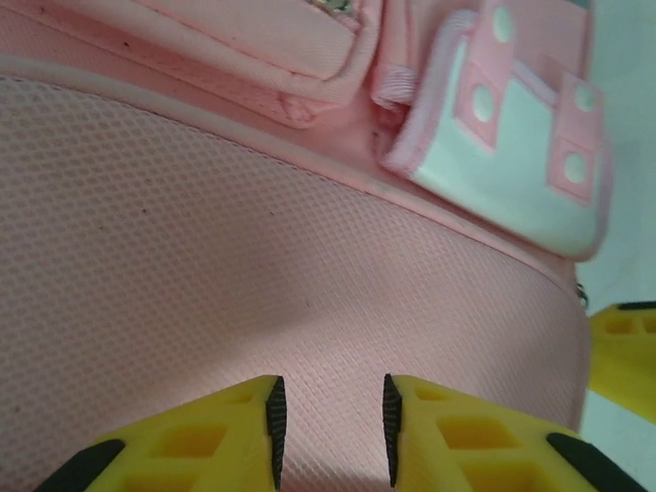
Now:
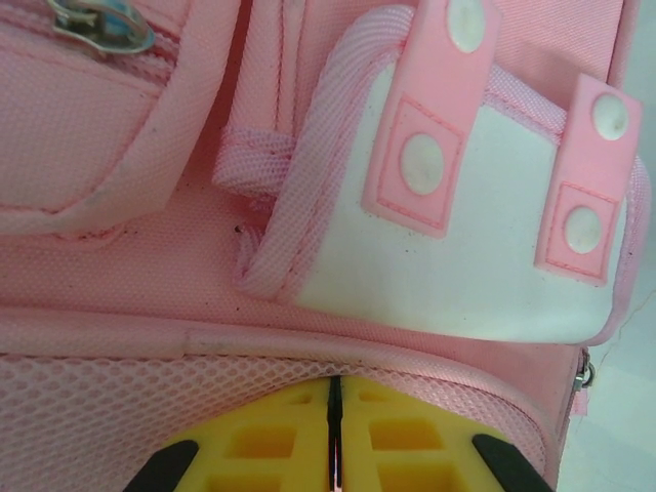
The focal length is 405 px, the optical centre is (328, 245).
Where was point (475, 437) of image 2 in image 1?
on the gripper
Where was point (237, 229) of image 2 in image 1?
[374, 132]
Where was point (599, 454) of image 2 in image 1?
hidden
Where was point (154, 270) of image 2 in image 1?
[328, 151]
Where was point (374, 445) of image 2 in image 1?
on the gripper
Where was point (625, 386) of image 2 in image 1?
hidden
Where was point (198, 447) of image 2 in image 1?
on the gripper
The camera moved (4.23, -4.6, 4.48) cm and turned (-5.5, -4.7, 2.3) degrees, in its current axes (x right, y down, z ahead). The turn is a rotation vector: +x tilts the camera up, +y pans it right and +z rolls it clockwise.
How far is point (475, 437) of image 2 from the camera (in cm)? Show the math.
Same point in image 1: it moves with the camera, so can't triangulate
Estimated depth ≈ 6.3 cm
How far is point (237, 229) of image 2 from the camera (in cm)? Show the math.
Same point in image 1: (374, 132)
Lens distortion: small
Corrected for the turn = (374, 132) rotated by (5.5, 4.7, -2.3) degrees = (405, 85)
Shift in x = 405 − 237 = 168 px
Pixels from centre = 405 − 328 = 77 px
Depth = (focal length × move right − pixels from centre × move ahead) ÷ shift = (405 × 4.23 − 77 × 4.48) ÷ 168 = (1713.15 − 344.96) ÷ 168 = 1368.19 ÷ 168 = 8.1 cm
